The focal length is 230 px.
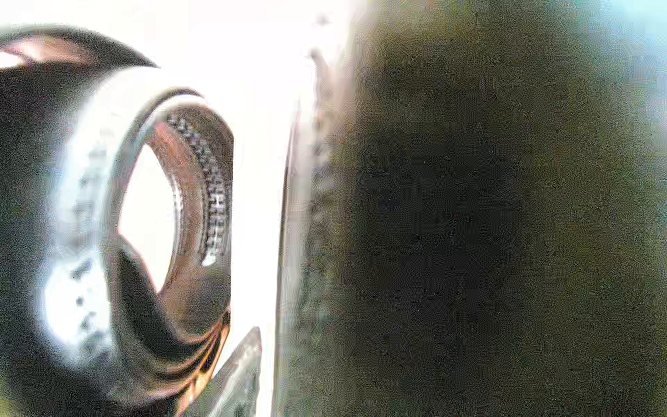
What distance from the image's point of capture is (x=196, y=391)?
0.088 meters

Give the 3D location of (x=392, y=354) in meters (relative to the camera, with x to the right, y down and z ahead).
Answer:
(0.022, 0.048, 0.080)

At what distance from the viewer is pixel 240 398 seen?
0.076 meters

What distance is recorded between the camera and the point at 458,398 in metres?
0.076

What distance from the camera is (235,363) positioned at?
0.246ft

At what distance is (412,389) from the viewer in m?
0.080

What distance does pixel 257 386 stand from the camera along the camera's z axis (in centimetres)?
8.9

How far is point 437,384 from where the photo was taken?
66 millimetres

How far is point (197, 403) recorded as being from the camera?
6.1 centimetres

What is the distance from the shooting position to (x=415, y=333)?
3.15 inches
